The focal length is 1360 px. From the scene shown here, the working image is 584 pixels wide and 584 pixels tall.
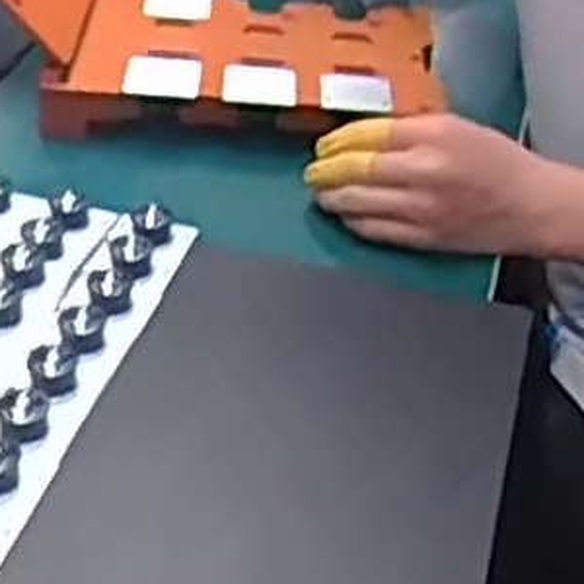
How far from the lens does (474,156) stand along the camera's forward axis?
2.368 ft

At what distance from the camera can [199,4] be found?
0.92 metres

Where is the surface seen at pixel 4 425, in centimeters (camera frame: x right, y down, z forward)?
(-12.2, 5.6, 58.6)

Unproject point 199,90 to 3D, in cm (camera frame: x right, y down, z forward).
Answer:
(-5.6, -12.2, 81.7)

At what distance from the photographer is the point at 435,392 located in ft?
1.98

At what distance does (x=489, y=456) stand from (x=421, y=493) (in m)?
0.04

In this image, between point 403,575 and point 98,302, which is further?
point 98,302

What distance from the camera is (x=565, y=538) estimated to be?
111.5 cm

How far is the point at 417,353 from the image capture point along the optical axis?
632mm

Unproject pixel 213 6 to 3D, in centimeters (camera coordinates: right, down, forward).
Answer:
(-5.5, -19.7, 93.4)

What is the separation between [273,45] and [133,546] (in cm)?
42.9

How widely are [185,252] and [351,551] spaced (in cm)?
23.5

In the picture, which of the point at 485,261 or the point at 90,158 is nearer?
the point at 485,261

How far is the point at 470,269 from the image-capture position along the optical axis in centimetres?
73.8

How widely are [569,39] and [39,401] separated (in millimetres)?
406

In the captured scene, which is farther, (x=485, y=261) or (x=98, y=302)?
(x=485, y=261)

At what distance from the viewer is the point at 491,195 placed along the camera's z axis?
0.72 m

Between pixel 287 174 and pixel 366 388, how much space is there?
0.23 metres

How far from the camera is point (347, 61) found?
0.87m

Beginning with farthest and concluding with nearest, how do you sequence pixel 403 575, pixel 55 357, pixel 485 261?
pixel 485 261, pixel 55 357, pixel 403 575

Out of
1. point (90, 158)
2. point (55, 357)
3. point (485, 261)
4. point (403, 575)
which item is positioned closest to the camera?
point (403, 575)

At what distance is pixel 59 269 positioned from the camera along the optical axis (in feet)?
2.27

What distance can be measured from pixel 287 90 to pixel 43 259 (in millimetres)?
209
